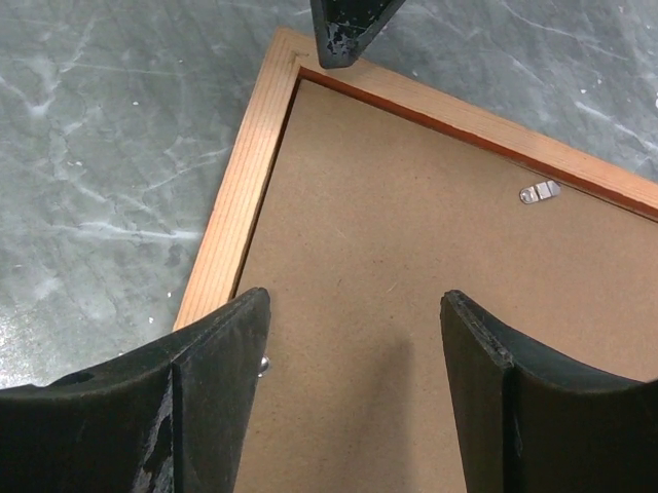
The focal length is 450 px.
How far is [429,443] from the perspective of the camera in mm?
166

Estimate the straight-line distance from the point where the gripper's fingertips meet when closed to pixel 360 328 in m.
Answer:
0.022

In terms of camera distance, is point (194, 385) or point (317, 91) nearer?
point (194, 385)

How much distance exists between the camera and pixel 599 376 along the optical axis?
71 mm

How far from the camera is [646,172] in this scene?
0.238 metres

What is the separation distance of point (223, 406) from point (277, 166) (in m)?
0.093

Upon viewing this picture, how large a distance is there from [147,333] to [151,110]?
0.278 ft

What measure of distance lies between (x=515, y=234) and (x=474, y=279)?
3.1 centimetres

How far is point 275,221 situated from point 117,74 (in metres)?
0.084

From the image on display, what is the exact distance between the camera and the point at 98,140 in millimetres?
172

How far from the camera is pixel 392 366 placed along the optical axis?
0.550 feet

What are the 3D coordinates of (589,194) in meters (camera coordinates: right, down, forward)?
(0.129, -0.026, 0.208)

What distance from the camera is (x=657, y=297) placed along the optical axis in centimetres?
20.7

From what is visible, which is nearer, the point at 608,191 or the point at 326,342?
the point at 326,342

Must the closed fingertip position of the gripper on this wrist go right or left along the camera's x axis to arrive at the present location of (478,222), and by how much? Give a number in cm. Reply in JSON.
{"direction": "right", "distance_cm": 5.6}

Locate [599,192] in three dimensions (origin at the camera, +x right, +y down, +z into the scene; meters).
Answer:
(0.134, -0.027, 0.207)

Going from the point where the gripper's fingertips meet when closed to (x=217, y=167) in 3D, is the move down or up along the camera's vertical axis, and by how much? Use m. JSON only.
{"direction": "up", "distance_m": 0.049}

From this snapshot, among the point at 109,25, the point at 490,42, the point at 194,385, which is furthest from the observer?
the point at 490,42

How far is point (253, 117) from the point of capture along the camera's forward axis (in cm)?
16.8

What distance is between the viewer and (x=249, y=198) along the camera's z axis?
0.161 metres

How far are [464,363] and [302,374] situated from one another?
0.217 feet

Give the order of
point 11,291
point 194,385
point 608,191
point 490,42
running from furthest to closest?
point 490,42, point 608,191, point 11,291, point 194,385

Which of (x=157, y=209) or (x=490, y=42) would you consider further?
(x=490, y=42)

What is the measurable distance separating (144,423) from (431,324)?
12.3 cm

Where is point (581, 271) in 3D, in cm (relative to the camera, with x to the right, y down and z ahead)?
(11.8, 1.2, 19.8)

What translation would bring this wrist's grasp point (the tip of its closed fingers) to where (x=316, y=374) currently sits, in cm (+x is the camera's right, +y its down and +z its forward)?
(-1.3, 2.8, 1.1)

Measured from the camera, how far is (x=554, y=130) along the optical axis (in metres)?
0.227
